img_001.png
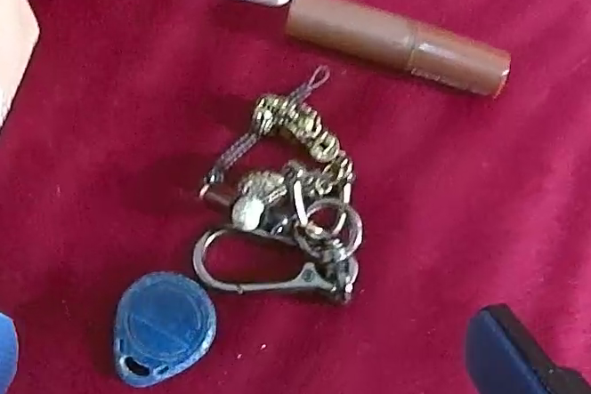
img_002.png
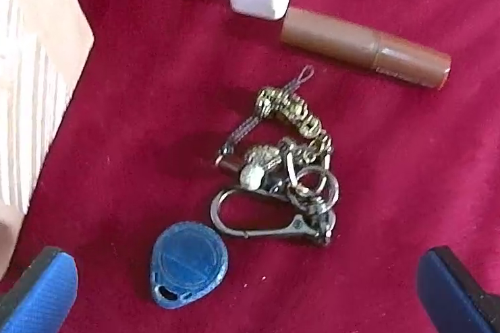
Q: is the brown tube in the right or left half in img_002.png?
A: right
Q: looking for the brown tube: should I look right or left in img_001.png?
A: right
